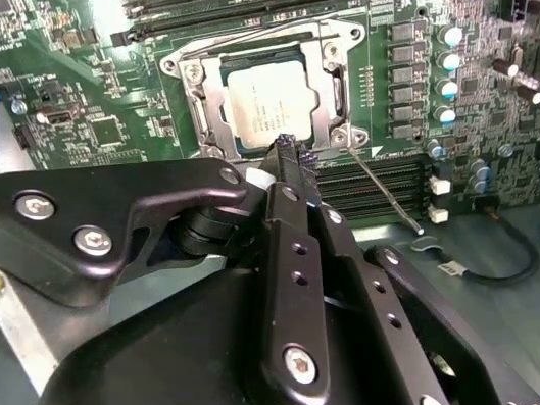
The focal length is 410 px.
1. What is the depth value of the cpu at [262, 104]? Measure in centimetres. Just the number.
20.7
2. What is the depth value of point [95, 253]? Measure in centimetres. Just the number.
6.8
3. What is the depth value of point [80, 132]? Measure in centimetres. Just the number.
22.2
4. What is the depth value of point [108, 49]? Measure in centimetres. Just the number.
19.8
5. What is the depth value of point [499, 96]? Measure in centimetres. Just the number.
21.6
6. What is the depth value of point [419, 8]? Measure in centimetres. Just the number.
19.1
